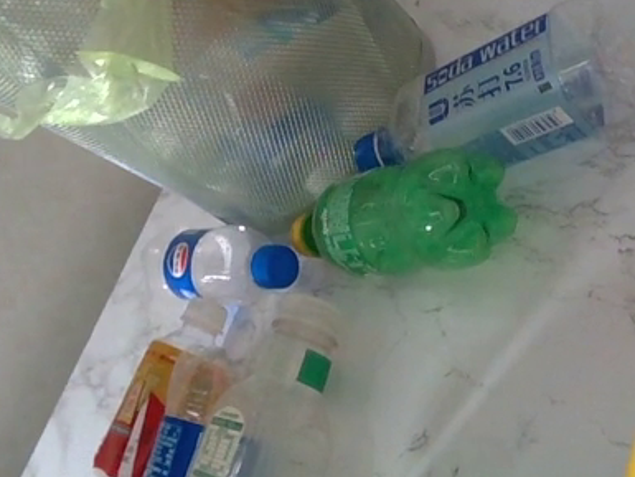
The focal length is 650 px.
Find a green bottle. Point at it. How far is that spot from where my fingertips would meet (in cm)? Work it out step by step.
Where the fingertips would meet: pixel (308, 455), depth ≈ 9.3 cm
Green bottle: pixel (428, 212), depth ≈ 31.6 cm
Ahead = object depth - fingertip depth = 31.6 - 9.3 = 22.3 cm
Right of the fingertips ≈ 5.9 cm
Down from the fingertips ≈ -3.3 cm
Total distance = sqrt(ahead^2 + right^2 + down^2) = sqrt(22.3^2 + 5.9^2 + (-3.3)^2) = 23.3 cm
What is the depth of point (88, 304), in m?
0.75
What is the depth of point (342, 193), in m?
0.37
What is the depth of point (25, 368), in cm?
70.4
